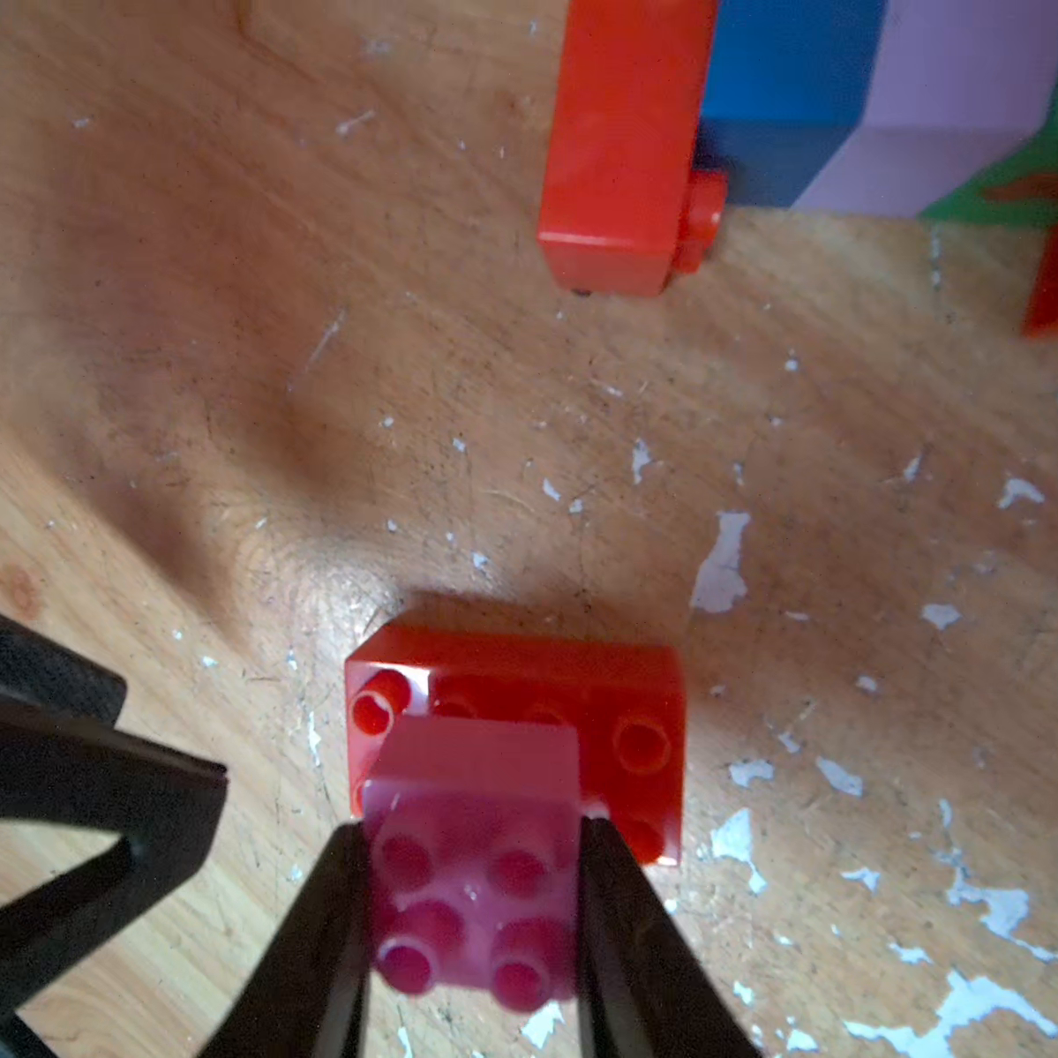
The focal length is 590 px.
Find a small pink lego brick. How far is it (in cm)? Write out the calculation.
Pixel: (471, 795)
Endpoints: (370, 859), (577, 868)
Size in the image = sqrt((577 - 370)^2 + (868 - 859)^2) = 207 px
Actual size: about 2.8 cm
Distance from the camera = focal length * actual size / size in the image = 590 * 2.8 / 207 = 8.0 cm
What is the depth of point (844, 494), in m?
0.109
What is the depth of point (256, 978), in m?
0.066
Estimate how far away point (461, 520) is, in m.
0.128
